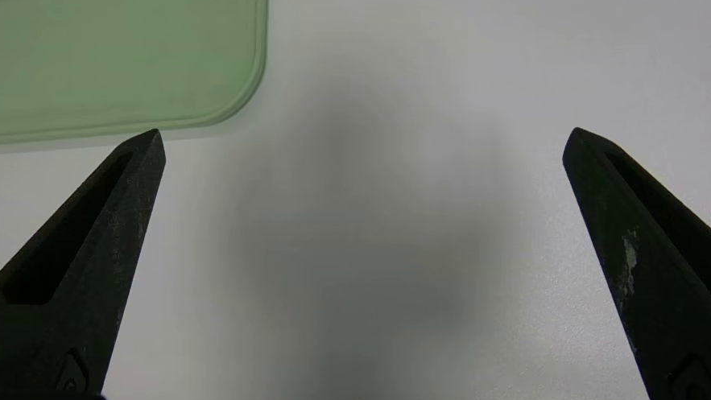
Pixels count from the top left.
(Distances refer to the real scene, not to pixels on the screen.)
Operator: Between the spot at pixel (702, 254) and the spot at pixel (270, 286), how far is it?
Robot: About 18.1cm, straight-line.
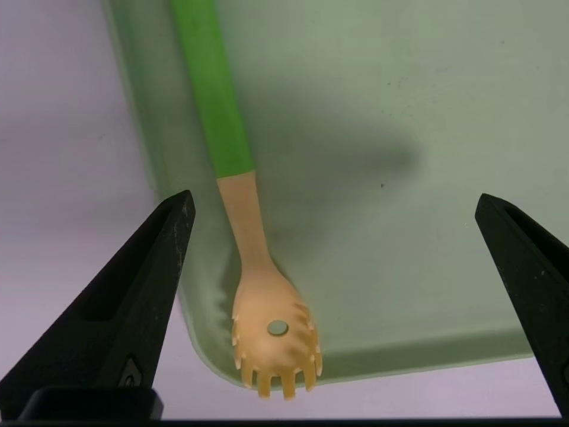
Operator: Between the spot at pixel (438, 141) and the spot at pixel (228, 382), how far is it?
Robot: About 15.0cm, straight-line.
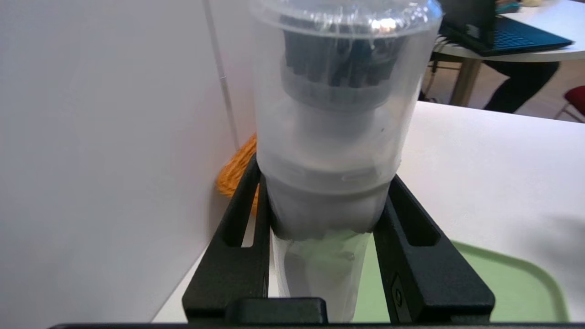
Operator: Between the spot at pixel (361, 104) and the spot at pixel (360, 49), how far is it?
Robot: About 1.6cm, straight-line.
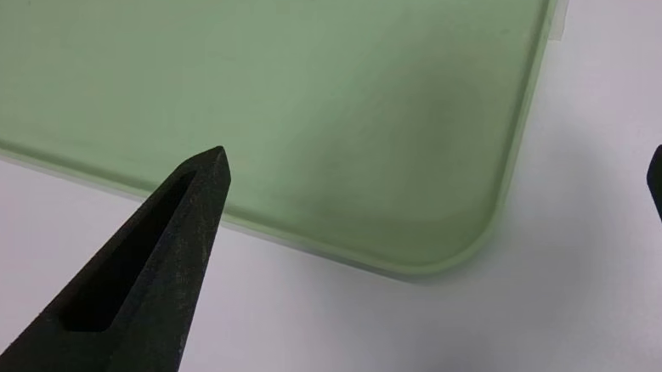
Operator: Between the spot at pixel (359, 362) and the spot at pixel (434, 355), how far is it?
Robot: About 3.1cm, straight-line.
